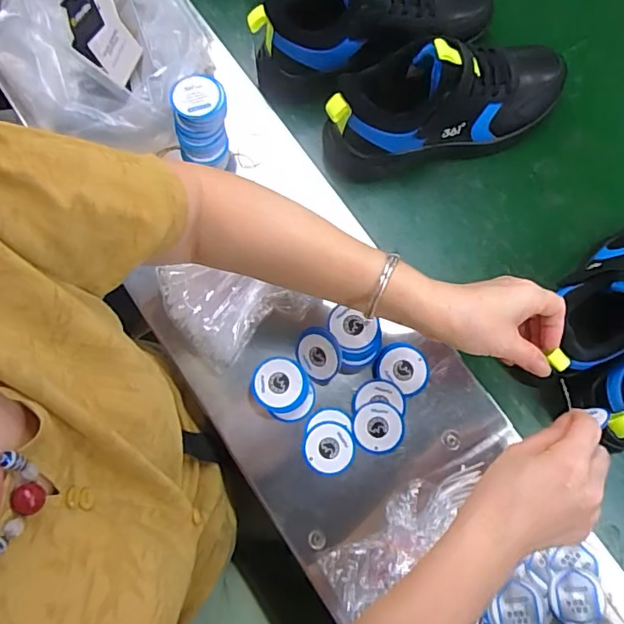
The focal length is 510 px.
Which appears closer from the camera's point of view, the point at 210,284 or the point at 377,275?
the point at 377,275

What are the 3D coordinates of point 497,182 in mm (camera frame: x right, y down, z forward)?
(209, -146, 577)

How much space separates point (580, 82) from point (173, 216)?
51.9 centimetres

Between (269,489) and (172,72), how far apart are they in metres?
0.422

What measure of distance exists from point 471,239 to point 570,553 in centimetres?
32.1

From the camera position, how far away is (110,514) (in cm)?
32.9

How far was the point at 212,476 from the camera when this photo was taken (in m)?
0.509

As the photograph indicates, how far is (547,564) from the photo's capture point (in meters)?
0.469

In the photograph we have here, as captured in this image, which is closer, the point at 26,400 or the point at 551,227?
the point at 26,400

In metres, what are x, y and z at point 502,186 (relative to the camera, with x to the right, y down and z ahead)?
(0.213, -0.141, 0.576)

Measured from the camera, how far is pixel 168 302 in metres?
0.494

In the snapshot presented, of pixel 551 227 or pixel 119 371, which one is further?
pixel 551 227

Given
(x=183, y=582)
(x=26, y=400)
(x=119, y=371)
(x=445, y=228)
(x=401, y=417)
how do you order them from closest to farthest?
1. (x=26, y=400)
2. (x=119, y=371)
3. (x=183, y=582)
4. (x=401, y=417)
5. (x=445, y=228)

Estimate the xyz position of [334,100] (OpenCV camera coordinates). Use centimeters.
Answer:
(2.1, -19.9, 48.4)

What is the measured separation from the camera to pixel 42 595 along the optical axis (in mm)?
267

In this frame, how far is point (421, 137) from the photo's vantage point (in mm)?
522

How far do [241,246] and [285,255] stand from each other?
0.119 ft

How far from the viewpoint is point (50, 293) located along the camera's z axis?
11.05 inches

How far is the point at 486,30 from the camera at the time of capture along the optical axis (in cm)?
59.4

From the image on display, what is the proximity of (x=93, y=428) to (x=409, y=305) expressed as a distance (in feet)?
0.771

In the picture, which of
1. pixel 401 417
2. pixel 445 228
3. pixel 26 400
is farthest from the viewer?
pixel 445 228

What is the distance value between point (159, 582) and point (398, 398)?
25.5cm

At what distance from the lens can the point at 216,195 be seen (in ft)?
1.320
